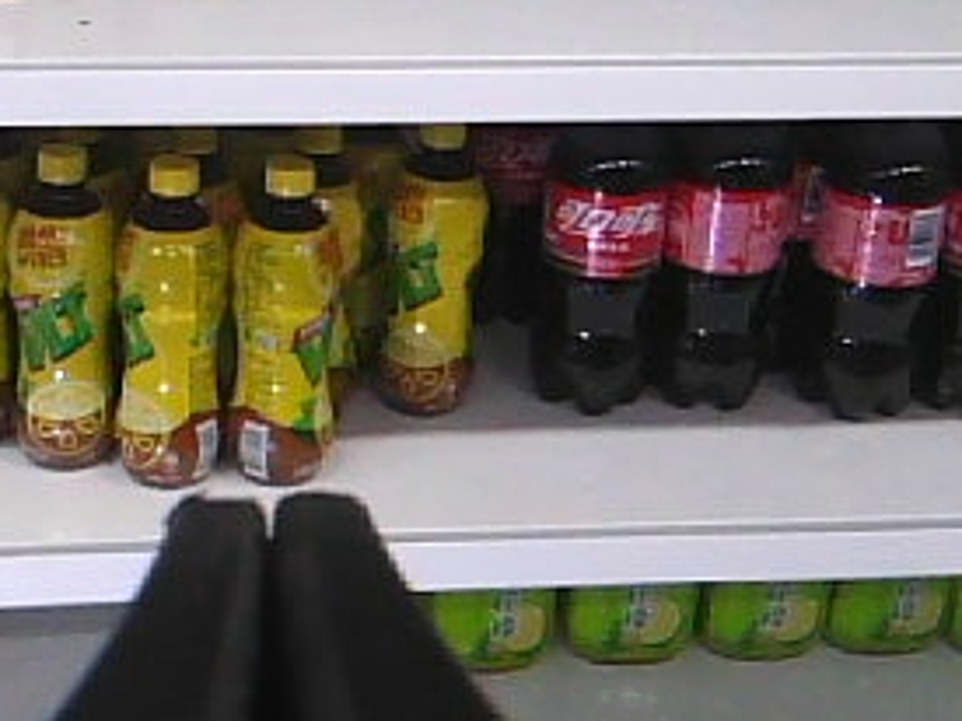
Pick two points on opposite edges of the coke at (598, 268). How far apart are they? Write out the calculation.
Actual span ~ 6.8 cm
Edges: (548, 264), (653, 273)
Span in pixels = sqrt((653 - 548)**2 + (273 - 264)**2) = 105 px
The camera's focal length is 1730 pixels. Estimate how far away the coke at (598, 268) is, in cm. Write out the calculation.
Depth = focal length * actual span / span in pixels = 1730 * 6.8 / 105 = 112.0 cm
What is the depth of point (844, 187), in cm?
111.6
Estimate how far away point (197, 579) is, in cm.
10.1
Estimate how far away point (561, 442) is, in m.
1.126
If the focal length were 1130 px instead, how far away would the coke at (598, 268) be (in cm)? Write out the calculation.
Depth = focal length * actual span / span in pixels = 1130 * 6.8 / 105 = 73.2 cm
